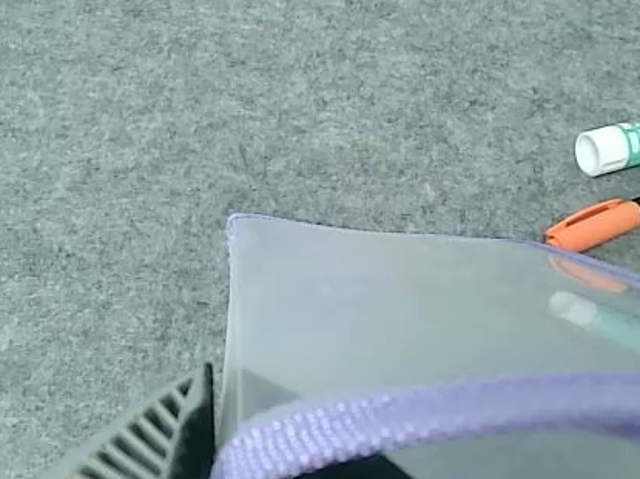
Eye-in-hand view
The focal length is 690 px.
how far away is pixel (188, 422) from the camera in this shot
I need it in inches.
4.5 in
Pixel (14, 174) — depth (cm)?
31.9 cm
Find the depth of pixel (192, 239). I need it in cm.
30.5 cm
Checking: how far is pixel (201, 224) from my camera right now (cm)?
30.8 cm
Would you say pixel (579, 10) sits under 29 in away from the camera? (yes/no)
Yes
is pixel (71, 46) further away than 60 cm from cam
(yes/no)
No
